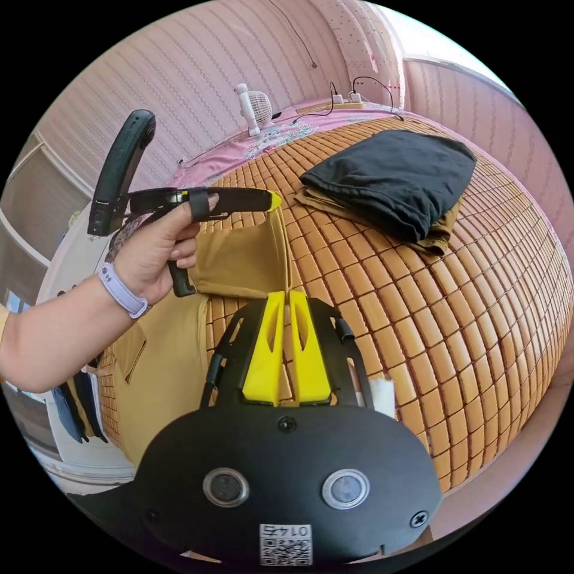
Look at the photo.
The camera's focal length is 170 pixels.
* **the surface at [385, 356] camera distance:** 135 mm.
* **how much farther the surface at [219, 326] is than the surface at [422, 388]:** 105 mm.
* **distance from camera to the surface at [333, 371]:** 65 mm.
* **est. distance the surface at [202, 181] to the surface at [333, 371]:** 762 mm.
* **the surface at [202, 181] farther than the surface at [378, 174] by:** 345 mm.
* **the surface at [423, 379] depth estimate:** 112 mm.
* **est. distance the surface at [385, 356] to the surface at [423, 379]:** 46 mm.
